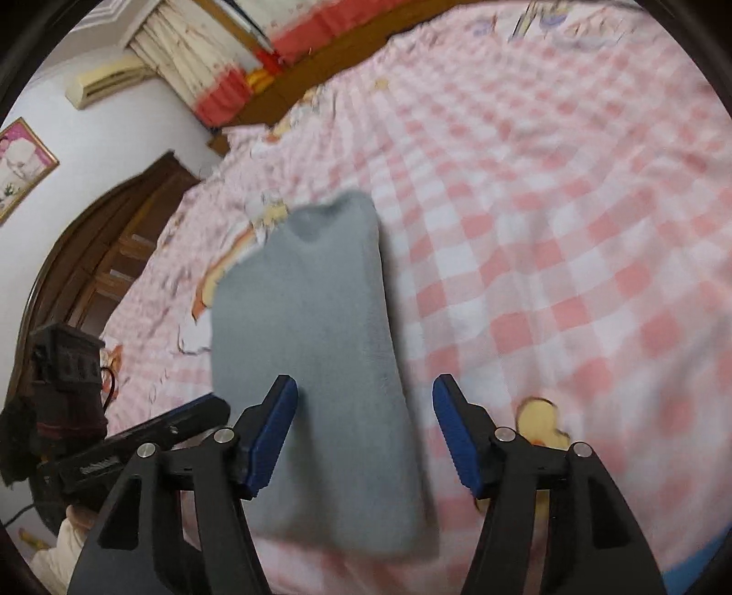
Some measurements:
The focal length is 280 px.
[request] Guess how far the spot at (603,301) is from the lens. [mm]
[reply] Roughly 93 millimeters
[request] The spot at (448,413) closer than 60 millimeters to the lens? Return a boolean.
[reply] False
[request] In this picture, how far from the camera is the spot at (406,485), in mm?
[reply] Roughly 96 millimeters
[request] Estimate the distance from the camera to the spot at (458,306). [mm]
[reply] Roughly 129 millimeters
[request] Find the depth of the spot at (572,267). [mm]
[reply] Roughly 109 millimeters
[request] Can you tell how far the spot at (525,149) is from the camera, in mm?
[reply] Roughly 161 millimeters
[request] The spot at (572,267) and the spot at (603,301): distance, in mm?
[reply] Roughly 24 millimeters
